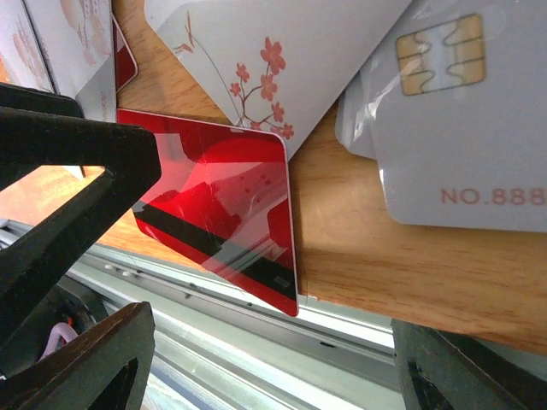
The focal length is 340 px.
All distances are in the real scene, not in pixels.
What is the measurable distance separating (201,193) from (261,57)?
47 millimetres

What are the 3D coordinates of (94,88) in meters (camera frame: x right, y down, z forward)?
(-0.060, -0.039, 0.113)

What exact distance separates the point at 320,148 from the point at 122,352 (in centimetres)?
6.8

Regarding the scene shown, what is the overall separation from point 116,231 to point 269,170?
118 millimetres

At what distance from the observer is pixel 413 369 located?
0.287ft

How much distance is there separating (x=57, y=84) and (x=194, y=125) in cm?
8.1

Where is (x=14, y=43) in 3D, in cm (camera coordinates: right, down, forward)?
(-10.8, -6.7, 14.0)

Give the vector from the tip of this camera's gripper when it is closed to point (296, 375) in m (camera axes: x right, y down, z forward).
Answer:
(0.008, 0.025, 0.019)

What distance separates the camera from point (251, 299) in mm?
143

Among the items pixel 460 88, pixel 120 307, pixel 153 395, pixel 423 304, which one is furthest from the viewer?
pixel 153 395

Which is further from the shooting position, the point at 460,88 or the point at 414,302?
the point at 414,302

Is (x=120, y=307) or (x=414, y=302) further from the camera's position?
(x=120, y=307)

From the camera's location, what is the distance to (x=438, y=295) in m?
0.064

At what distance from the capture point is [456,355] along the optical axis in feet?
0.221

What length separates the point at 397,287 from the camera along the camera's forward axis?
69 mm

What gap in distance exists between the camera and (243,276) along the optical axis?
10.4 cm

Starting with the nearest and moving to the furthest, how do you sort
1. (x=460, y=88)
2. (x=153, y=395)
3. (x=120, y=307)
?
(x=460, y=88) < (x=120, y=307) < (x=153, y=395)

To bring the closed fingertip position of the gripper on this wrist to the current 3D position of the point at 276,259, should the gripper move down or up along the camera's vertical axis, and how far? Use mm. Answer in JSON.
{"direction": "up", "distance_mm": 19}

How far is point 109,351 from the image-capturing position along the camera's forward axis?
0.248 ft

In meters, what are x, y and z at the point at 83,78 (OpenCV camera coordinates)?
(-0.065, -0.043, 0.115)

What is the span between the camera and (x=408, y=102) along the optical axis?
51mm

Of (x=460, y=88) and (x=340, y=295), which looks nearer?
(x=460, y=88)

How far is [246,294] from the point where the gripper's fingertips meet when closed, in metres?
0.050

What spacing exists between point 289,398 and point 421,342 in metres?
0.063

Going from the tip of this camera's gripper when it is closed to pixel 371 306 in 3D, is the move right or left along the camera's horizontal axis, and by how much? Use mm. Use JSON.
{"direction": "right", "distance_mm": 22}

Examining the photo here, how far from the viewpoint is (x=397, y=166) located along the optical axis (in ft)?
0.187
